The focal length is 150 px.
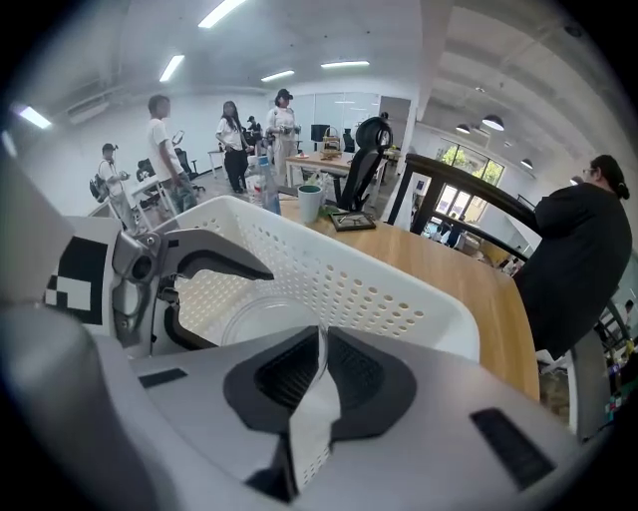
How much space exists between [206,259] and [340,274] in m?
0.14

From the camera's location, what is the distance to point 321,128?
341.2 cm

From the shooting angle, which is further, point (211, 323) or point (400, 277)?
point (211, 323)

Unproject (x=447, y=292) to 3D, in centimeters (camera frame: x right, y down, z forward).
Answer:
(34.9, 11.3, 35.2)

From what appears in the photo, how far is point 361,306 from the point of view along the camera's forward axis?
0.547 ft

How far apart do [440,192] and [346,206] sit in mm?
480

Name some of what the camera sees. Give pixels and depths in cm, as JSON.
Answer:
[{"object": "green cup", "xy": [311, 203], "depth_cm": 49.5}]

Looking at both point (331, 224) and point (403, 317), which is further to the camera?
point (331, 224)

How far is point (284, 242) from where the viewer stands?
18.7 cm

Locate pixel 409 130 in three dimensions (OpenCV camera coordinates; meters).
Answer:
(2.457, -3.563, 3.290)

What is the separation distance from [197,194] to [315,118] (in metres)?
4.16

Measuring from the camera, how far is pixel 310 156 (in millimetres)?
1570

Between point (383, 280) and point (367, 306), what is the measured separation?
0.153ft

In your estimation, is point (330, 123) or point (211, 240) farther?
point (330, 123)

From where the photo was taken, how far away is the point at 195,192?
107.97 inches

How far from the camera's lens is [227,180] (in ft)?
10.39

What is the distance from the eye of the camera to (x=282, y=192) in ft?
2.67

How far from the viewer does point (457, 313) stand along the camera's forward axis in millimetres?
94
